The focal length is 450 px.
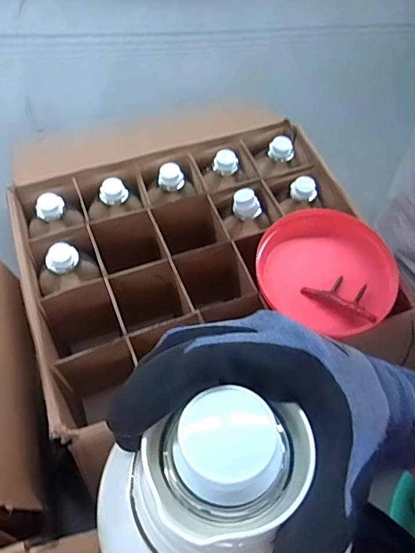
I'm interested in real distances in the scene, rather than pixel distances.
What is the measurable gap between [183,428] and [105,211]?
762 mm

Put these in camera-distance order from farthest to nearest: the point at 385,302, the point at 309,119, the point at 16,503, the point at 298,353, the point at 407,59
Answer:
1. the point at 309,119
2. the point at 407,59
3. the point at 385,302
4. the point at 16,503
5. the point at 298,353

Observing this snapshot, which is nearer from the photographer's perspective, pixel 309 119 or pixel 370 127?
pixel 370 127

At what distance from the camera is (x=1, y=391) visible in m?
0.676

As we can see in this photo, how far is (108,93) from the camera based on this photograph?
1.481 metres

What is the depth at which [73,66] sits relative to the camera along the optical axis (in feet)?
4.836

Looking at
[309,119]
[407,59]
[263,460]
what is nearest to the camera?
[263,460]

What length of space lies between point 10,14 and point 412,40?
54.39 inches

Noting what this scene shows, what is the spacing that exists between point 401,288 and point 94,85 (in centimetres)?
119.0

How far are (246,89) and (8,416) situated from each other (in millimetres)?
1206

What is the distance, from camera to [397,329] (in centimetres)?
76.3

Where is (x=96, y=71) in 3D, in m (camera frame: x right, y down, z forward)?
(-0.368, -0.684, 1.501)

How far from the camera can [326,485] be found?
0.172m

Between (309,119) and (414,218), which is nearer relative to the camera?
(414,218)

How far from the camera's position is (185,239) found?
0.937 meters

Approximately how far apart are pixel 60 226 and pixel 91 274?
126 millimetres

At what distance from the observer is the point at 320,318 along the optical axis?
0.759 meters

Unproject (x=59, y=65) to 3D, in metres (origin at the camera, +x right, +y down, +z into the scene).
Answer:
(-0.479, -0.680, 1.452)

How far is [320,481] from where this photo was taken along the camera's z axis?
173 mm

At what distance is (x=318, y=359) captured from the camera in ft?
0.643

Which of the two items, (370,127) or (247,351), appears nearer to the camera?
(247,351)

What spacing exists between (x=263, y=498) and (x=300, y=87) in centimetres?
136.9

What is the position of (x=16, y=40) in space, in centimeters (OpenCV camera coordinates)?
(-62.7, -77.6, 147.5)
